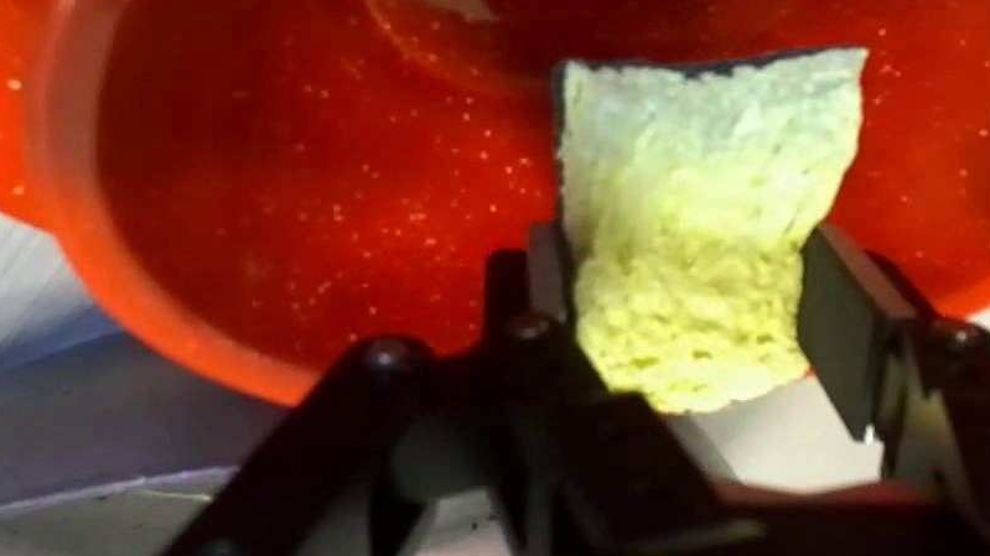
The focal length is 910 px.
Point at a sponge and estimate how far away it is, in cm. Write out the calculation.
Position in the image: (713, 166)
Edge pixels: (709, 68), (726, 407)
Span in pixels = √((726 - 709)² + (407 - 68)²) = 339 px
Actual span ≈ 6.3 cm
Distance = focal length · actual span / span in pixels = 910 · 6.3 / 339 = 16.9 cm
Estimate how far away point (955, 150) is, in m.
0.184
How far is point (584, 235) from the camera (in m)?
0.159
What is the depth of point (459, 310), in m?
0.191
